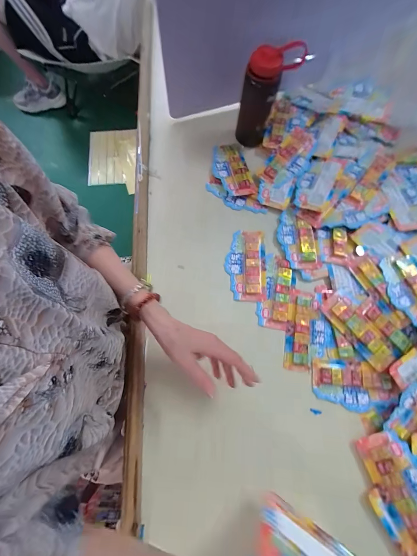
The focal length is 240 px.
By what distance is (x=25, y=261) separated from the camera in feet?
0.660

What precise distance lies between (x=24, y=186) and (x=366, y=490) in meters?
0.611

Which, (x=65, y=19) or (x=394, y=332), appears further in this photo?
(x=65, y=19)

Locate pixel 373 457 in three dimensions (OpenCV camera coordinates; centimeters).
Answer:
(25.6, 27.8, 37.6)

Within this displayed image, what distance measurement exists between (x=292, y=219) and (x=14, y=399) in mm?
490

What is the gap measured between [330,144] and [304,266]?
286mm

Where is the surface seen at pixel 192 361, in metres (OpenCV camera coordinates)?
(-0.022, 0.110, 0.322)

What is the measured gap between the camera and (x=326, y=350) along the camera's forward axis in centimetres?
43.7

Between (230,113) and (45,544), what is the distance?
755 mm

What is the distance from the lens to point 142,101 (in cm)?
62.5

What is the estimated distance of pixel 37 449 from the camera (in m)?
0.197

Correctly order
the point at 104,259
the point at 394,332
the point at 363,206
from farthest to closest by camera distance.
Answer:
the point at 363,206 → the point at 394,332 → the point at 104,259

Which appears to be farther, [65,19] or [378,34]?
[65,19]

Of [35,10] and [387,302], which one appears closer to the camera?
[387,302]

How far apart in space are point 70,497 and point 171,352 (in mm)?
195

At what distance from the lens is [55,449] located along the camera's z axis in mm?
215

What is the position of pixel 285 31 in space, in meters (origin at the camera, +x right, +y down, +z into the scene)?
(0.122, -0.392, 0.387)

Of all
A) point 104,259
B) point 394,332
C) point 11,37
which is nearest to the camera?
point 104,259

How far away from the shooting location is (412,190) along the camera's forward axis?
487 millimetres

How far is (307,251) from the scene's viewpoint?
0.472 m

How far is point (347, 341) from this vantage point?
432 millimetres

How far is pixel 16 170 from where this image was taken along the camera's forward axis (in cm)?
23.2

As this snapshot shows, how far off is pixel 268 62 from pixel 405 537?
744 mm
